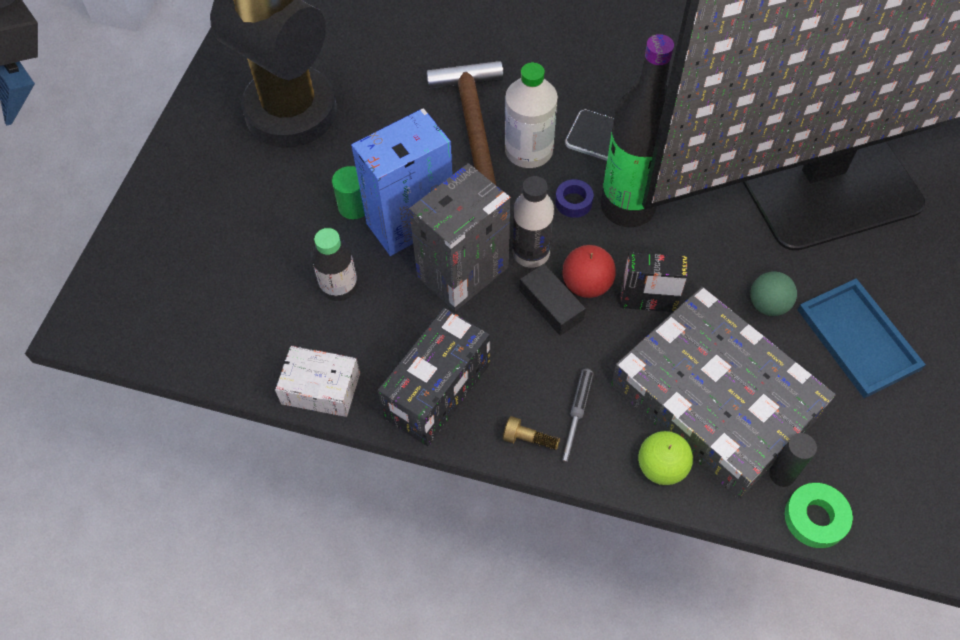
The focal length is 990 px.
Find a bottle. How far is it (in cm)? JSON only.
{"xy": [532, 223], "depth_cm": 123.0}
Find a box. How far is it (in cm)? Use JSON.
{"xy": [400, 174], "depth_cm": 120.2}
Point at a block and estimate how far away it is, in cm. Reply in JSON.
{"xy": [552, 299], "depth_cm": 125.8}
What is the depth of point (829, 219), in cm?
133.8
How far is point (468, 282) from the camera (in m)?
1.256
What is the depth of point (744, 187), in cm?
137.8
